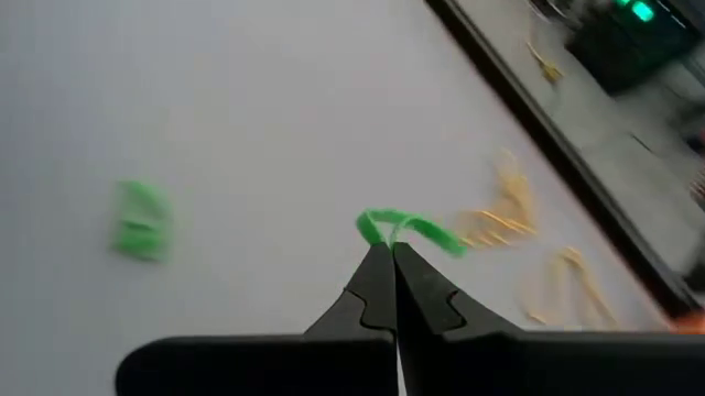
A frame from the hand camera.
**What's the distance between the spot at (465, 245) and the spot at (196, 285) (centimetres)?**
I'd say 19.0 centimetres.

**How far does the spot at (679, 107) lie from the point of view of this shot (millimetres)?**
2420 millimetres or so.

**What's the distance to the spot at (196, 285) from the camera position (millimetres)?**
201 millimetres.

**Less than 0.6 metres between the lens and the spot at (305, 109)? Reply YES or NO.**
YES.

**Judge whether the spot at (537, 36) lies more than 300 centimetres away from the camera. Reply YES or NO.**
NO.

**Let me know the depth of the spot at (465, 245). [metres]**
It's about 0.278 metres away.

